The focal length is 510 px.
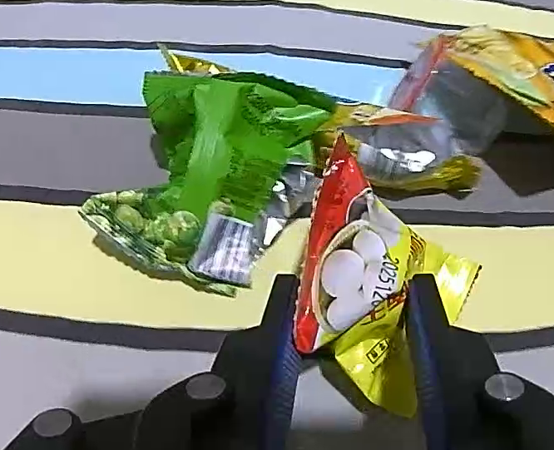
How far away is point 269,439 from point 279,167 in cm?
9.7

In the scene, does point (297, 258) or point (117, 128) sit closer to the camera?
point (297, 258)

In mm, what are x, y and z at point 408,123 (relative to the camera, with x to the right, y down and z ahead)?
(46, -36, 175)

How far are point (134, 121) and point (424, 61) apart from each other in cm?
12.2

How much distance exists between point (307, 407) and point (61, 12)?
24.8cm

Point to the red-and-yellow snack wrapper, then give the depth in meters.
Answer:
[364,282], 0.115 meters

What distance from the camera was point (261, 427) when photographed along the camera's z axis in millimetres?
75

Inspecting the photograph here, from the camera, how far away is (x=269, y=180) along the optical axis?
0.155m

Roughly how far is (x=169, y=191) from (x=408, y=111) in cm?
9.5

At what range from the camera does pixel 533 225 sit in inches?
7.07

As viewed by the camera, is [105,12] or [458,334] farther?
[105,12]

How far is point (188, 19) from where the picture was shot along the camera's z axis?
25.9 cm

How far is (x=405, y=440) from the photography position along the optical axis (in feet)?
0.416

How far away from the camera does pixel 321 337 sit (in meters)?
0.115

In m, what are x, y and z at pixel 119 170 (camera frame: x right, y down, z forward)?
(-0.059, -0.019, 0.184)

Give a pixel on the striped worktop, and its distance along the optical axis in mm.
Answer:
(32, 41), 238 mm

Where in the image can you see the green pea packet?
(215, 157)

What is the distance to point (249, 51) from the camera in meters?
0.241

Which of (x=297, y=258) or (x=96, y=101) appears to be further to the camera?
(x=96, y=101)

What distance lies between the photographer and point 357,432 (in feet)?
0.422
